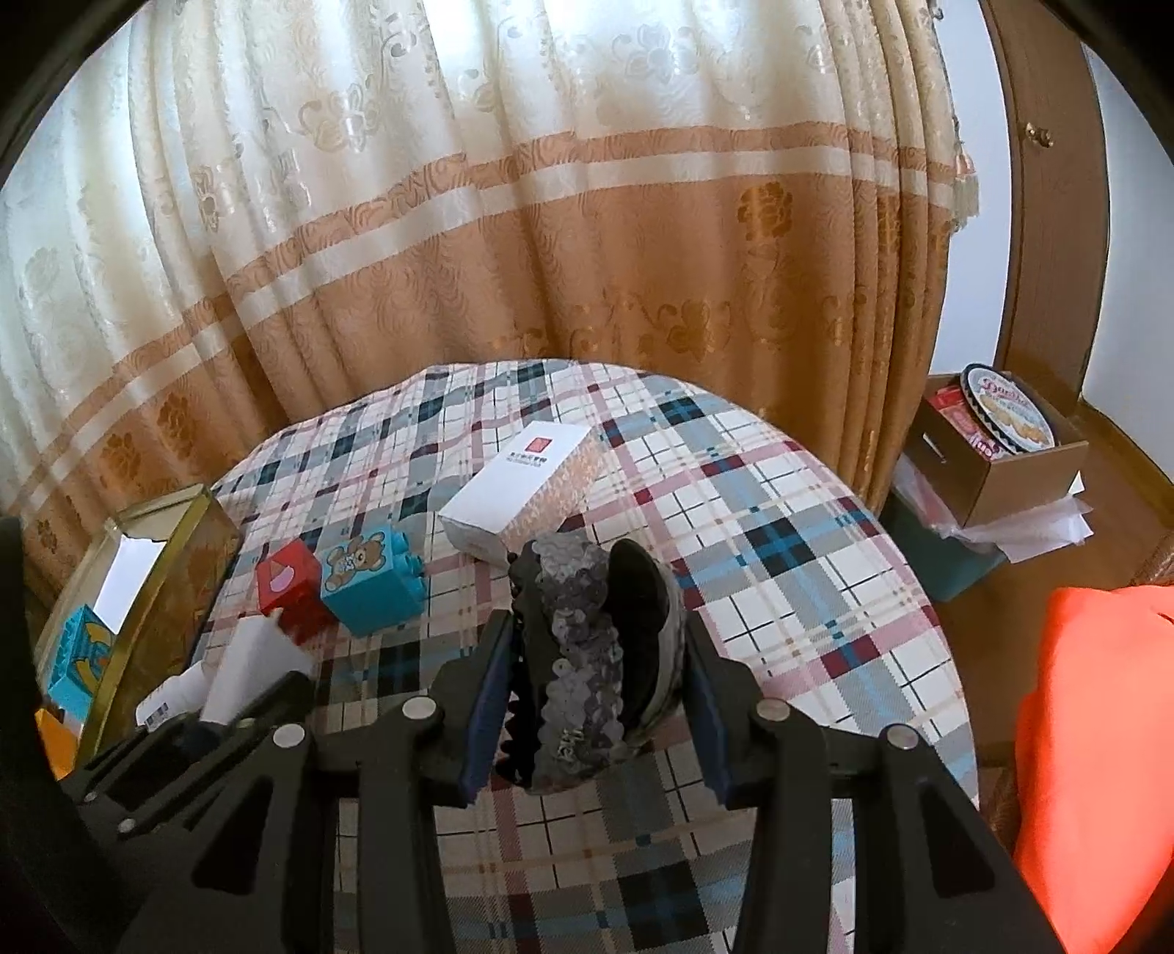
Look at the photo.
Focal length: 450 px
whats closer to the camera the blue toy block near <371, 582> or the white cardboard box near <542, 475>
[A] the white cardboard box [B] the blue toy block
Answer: B
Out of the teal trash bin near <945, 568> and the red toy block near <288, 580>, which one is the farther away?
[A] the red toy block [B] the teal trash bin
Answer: B
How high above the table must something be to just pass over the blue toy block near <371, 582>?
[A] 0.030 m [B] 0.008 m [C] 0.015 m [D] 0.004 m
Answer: A
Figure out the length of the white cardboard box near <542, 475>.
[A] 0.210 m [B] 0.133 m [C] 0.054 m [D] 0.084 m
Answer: D
